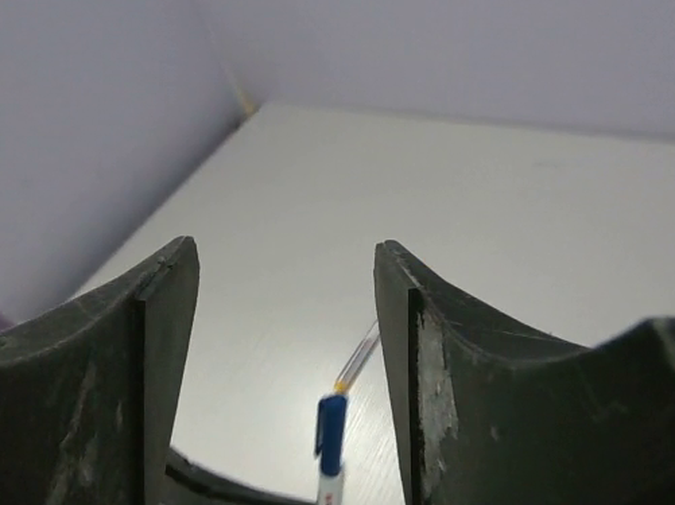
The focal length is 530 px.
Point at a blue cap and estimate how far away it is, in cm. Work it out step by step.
Location: (333, 406)
Edge pixels: (326, 475), (333, 395)
Apparent size = sqrt((333 - 326)**2 + (475 - 395)**2) = 80 px
Real size ~ 4.3 cm
Depth = focal length * real size / apparent size = 530 * 4.3 / 80 = 28.5 cm
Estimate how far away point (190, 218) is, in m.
0.764
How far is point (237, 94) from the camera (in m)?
0.982
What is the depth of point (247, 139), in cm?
88.2
